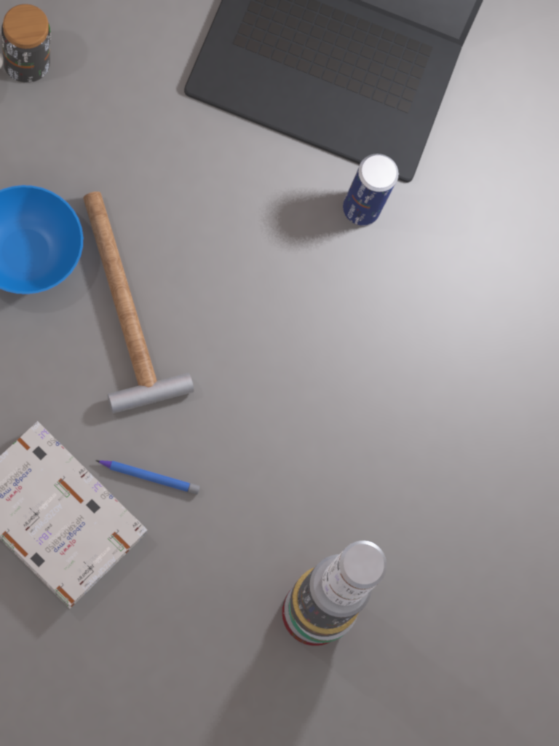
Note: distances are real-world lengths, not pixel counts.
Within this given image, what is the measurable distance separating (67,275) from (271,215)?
0.30m

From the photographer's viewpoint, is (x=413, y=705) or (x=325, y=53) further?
(x=325, y=53)

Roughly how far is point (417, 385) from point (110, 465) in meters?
0.43

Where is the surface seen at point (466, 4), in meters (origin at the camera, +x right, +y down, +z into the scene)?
(0.261, -0.513, 2.415)

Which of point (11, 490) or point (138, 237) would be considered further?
point (138, 237)

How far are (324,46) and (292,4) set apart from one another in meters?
0.08

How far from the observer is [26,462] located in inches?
87.03

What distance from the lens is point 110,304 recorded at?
2.31 metres

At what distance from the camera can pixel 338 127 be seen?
2.41 meters

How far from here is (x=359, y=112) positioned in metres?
2.42

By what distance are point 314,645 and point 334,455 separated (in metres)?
0.25

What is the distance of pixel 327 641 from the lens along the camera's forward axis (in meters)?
2.17

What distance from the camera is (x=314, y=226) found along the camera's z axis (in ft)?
7.81

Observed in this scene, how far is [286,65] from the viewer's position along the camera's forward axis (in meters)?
2.43

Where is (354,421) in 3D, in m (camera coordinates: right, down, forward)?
(0.099, 0.064, 2.311)

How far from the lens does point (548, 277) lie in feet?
7.89
